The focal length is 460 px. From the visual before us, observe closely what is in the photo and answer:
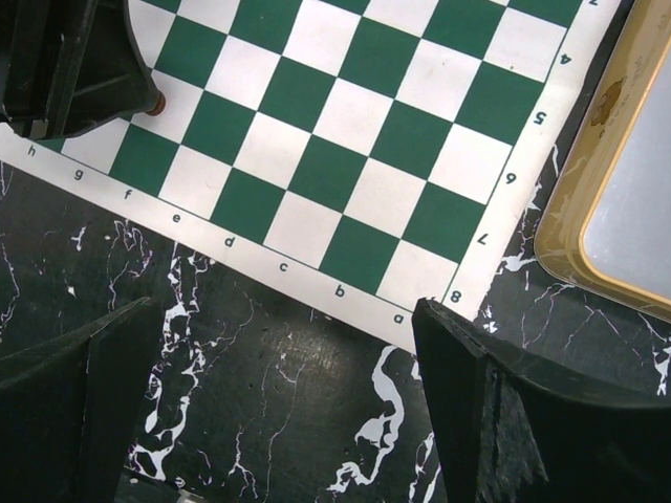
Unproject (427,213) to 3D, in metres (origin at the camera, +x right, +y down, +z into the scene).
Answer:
(0.053, -0.022, 0.269)

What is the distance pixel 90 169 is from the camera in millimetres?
284

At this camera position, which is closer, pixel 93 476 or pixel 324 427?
pixel 93 476

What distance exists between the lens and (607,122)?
0.232 m

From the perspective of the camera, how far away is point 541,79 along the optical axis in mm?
265

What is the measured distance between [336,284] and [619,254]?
158mm

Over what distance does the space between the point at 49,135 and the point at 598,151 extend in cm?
25.2

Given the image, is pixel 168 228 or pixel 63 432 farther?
pixel 168 228

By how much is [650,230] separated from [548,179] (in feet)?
0.196

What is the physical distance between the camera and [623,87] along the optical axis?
0.764 feet

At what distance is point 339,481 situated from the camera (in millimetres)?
273

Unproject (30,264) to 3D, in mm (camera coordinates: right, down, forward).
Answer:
(-202, 9, 287)

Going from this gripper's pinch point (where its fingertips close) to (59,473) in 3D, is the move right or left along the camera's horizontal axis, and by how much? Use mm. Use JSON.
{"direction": "left", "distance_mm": 37}

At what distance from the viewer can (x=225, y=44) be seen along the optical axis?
27.8 cm

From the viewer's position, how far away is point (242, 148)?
27.7cm

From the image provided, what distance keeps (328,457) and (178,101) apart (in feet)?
0.783

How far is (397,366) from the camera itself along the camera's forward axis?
0.887ft

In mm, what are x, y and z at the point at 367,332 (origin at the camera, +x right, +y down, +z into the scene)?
(18, 48, 271)

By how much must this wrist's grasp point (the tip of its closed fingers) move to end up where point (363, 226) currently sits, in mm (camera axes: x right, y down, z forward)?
(33, -34, 123)

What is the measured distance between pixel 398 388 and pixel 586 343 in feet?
0.355

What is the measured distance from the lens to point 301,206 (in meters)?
0.274

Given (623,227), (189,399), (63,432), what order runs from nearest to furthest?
(63,432)
(623,227)
(189,399)

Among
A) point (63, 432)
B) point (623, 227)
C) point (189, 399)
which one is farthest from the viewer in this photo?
point (189, 399)

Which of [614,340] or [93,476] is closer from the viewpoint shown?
[93,476]

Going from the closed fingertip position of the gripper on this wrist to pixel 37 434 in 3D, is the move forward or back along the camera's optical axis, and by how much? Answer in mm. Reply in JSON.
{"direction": "back", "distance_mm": 71}

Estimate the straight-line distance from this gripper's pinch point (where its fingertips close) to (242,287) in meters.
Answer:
0.135

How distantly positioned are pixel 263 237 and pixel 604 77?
0.700ft
